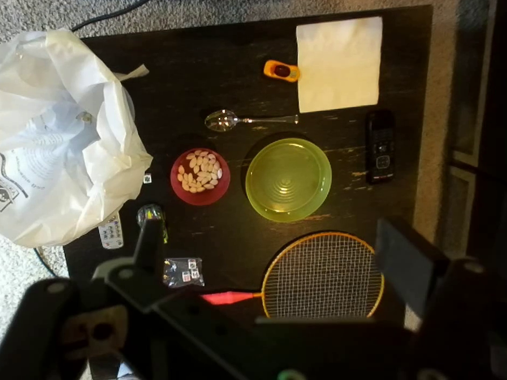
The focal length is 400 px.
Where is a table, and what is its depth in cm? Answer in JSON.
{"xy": [194, 56], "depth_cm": 76.9}
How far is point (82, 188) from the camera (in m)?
0.673
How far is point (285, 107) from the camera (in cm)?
80.5
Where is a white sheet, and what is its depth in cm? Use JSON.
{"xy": [338, 64], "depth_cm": 78.1}
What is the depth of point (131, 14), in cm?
113.4
